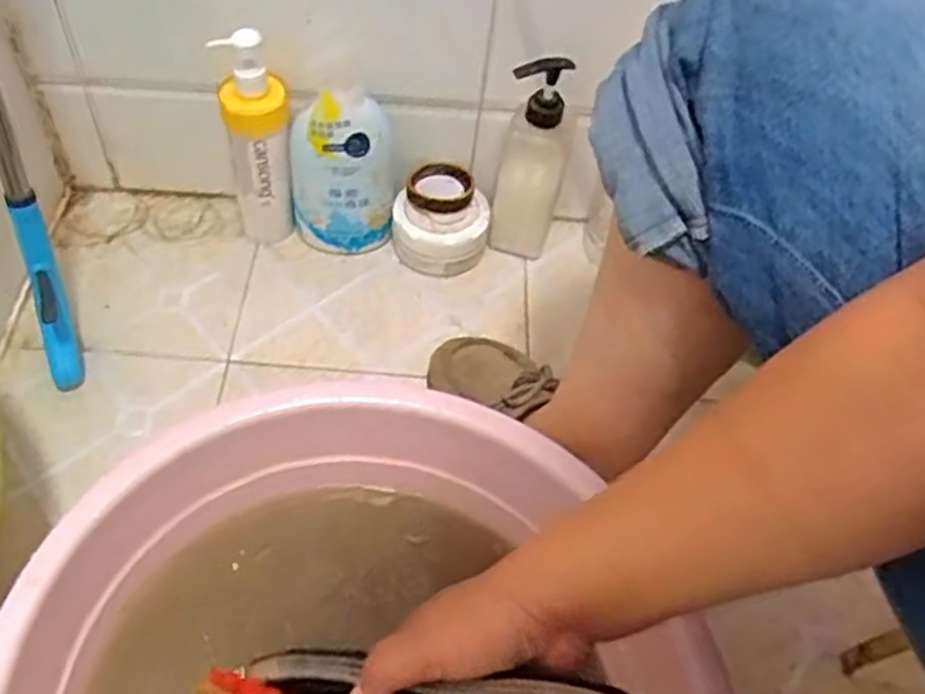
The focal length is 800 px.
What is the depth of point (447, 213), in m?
0.81
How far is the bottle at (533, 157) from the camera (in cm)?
79.8
